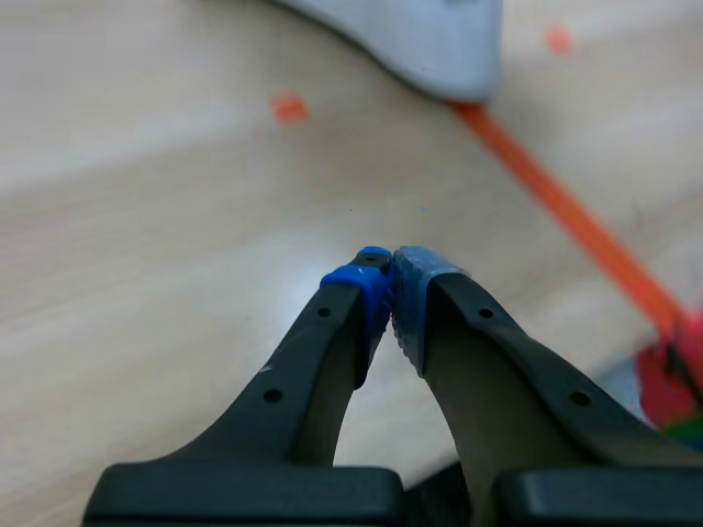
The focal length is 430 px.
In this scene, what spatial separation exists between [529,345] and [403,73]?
234 millimetres

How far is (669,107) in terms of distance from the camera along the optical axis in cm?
27.0

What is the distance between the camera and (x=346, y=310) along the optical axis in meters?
0.091

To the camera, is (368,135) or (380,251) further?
(368,135)

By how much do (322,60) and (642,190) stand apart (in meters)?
0.204

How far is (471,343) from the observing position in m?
0.086

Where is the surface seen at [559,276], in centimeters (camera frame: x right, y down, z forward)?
(9.4, 0.2, 19.9)

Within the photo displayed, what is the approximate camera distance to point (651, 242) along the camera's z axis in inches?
8.37

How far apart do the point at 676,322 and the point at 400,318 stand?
0.483ft

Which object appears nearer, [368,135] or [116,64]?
[368,135]

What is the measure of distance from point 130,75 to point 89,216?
0.110 m

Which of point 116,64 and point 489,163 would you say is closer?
point 489,163

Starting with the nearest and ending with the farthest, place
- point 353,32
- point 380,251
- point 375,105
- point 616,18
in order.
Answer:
point 380,251 < point 375,105 < point 353,32 < point 616,18

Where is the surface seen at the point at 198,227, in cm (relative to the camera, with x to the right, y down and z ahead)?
(-7.3, -2.0, 20.2)

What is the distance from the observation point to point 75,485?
0.143 meters

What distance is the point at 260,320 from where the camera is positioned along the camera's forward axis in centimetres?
17.9

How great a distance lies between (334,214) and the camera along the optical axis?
0.688ft

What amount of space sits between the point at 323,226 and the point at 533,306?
101 mm

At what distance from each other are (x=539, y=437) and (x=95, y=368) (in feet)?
0.532

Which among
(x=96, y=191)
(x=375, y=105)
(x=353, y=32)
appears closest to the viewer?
(x=96, y=191)

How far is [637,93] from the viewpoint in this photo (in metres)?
0.277

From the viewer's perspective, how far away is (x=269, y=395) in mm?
70

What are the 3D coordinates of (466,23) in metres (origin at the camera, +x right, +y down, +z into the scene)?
(0.066, -0.149, 0.256)
